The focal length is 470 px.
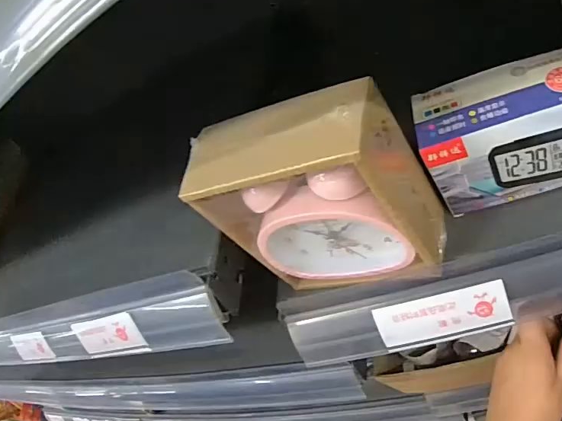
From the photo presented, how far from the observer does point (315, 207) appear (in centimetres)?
28.3

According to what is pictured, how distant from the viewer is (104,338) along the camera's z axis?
0.397 meters

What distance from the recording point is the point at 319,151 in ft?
0.758

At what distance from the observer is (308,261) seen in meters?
0.336

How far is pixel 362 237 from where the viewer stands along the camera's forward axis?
312mm

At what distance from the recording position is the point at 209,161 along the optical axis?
27.7 cm

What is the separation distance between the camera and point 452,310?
30.3 centimetres

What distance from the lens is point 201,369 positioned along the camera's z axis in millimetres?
589

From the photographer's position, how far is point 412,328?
1.052ft

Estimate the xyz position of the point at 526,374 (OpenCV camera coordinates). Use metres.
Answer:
(0.187, 0.133, 0.318)
